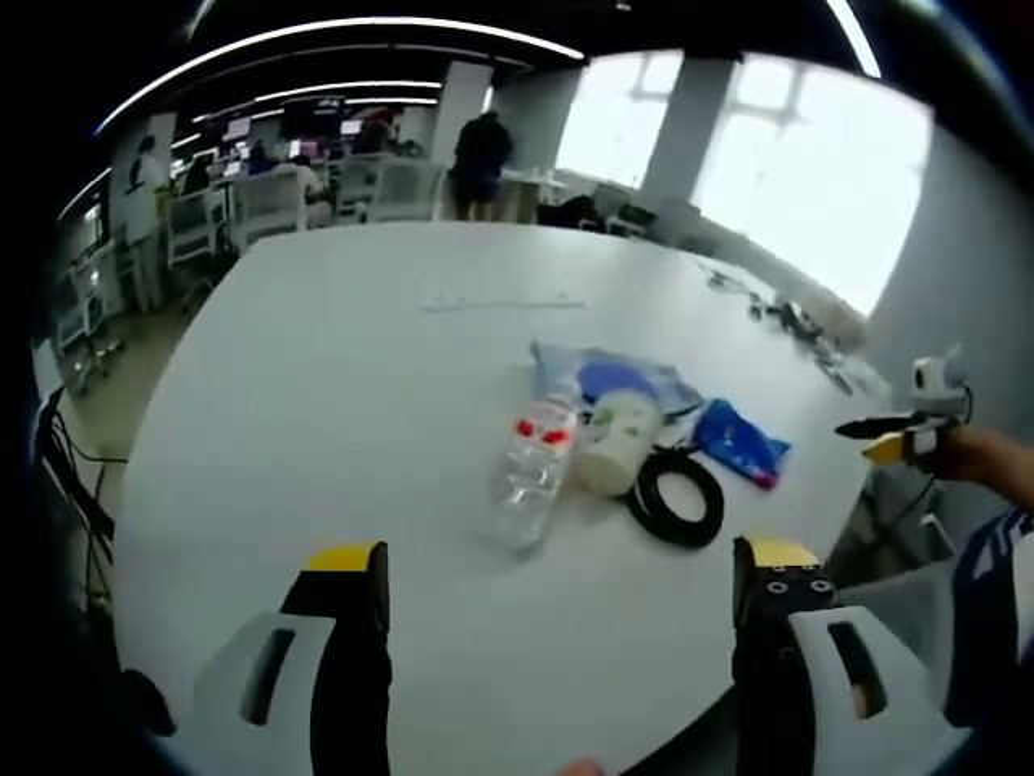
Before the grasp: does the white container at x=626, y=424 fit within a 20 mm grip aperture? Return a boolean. false
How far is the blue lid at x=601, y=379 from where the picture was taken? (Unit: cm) 41.9 cm
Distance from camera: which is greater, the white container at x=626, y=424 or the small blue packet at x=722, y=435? the small blue packet
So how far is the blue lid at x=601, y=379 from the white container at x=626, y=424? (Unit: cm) 13.6 cm
